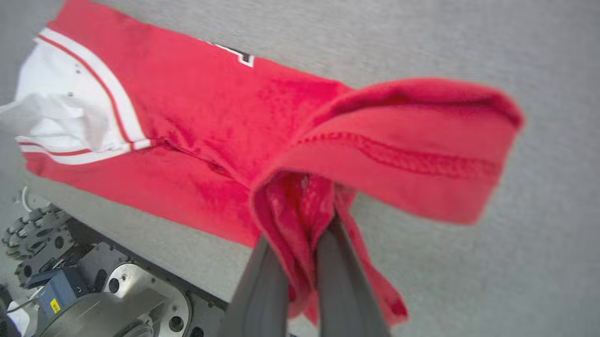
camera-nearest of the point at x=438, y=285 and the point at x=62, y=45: the point at x=438, y=285
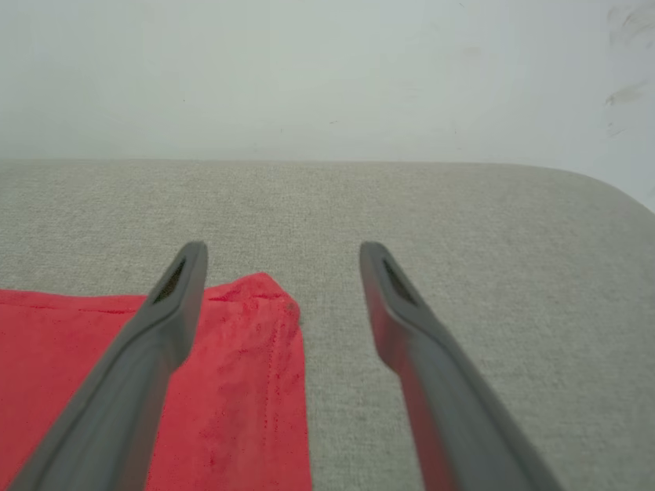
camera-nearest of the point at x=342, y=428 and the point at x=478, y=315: the point at x=342, y=428
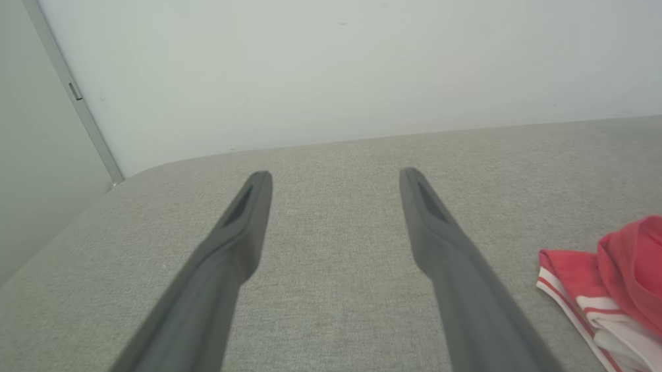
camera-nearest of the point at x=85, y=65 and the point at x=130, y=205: the point at x=130, y=205
